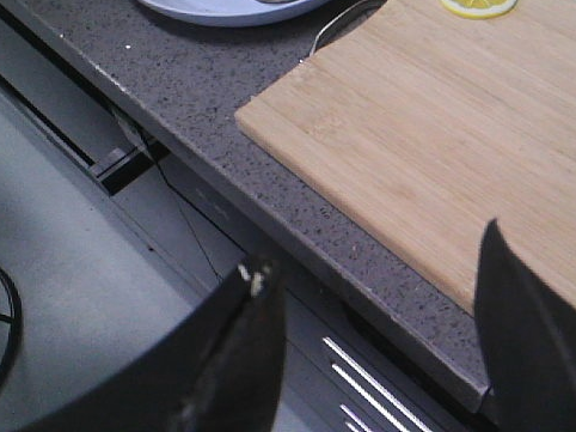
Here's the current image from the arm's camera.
Question: Which horizontal direction in the frame should the gripper slide to line up with the wooden cutting board at (561, 123)?
Answer: Right.

Question: Say the robot moves its gripper 30 centimetres forward in the direction it's pointing. Would the fingertips end up short of where they'd be level with the wooden cutting board at (561, 123)? Yes or no?
Answer: No.

